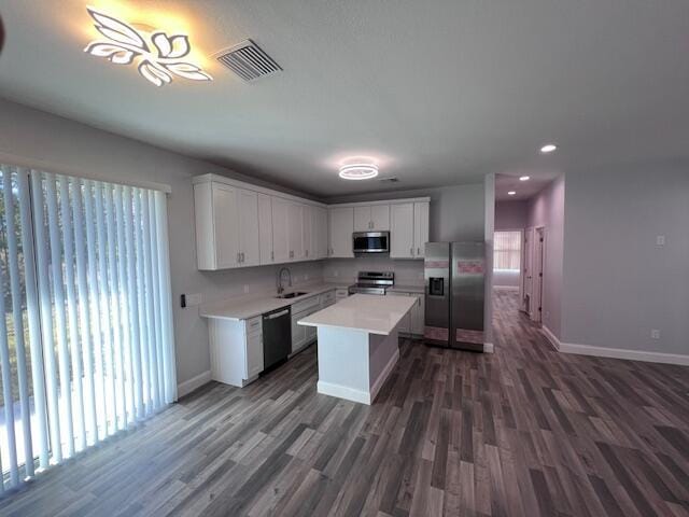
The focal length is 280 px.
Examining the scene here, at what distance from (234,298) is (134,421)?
1612 millimetres

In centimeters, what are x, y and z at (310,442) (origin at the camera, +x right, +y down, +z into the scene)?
(-29, 156, 242)

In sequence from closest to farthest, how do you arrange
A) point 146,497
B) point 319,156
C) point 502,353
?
point 146,497
point 319,156
point 502,353

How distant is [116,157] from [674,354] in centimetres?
692

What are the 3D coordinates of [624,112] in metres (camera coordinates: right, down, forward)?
(2.25, -1.17, 2.28)

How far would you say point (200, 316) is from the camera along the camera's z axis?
338cm

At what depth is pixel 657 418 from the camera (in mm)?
2646

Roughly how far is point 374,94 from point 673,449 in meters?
3.61

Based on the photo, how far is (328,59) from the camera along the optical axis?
1.63 m

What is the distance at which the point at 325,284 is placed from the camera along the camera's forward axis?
5.68 m

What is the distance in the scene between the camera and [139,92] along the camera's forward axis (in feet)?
6.32

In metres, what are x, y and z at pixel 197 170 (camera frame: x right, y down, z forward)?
(-1.73, -1.03, 3.35)

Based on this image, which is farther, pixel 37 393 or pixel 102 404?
pixel 102 404

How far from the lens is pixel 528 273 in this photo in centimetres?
662

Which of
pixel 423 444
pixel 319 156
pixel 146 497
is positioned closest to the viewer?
pixel 146 497

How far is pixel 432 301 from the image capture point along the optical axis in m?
4.61

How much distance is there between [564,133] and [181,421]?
456 centimetres

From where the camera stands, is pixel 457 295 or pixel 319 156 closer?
pixel 319 156

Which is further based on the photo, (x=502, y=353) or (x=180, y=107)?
(x=502, y=353)

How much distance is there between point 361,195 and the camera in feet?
18.9

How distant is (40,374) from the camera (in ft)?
6.87

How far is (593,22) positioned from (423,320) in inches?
160

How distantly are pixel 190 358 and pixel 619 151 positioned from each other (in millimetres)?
5481
